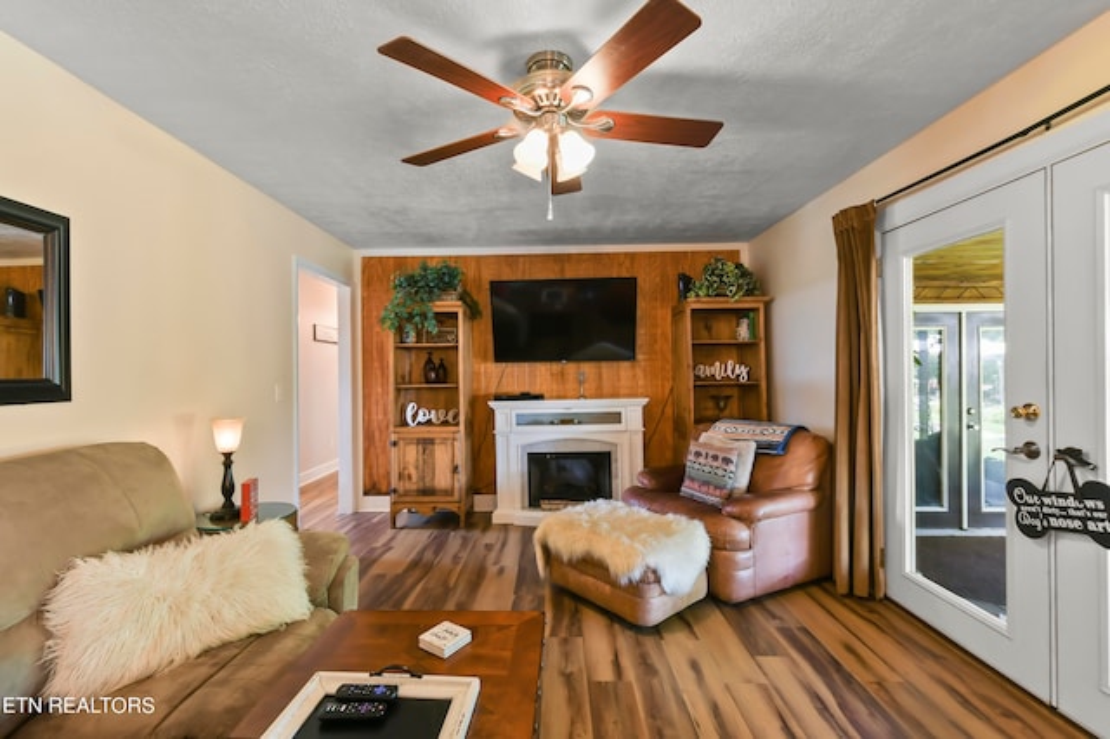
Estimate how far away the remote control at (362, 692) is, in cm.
114.0
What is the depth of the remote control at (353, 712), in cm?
108.6
